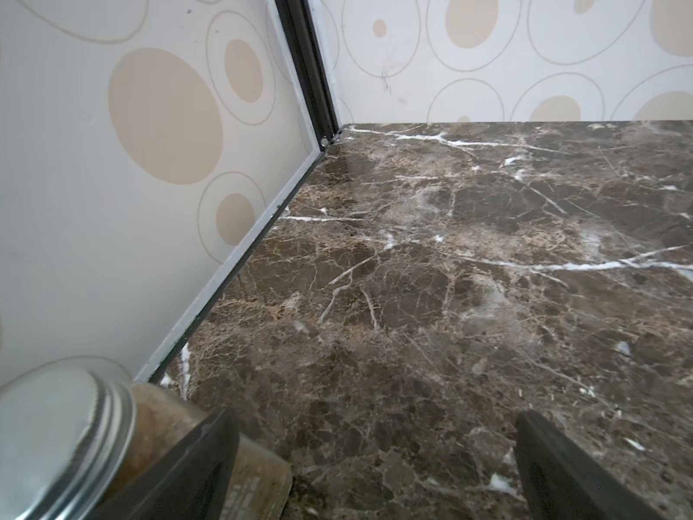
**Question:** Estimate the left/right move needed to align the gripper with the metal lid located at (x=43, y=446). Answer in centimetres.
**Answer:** left by 8.0 cm

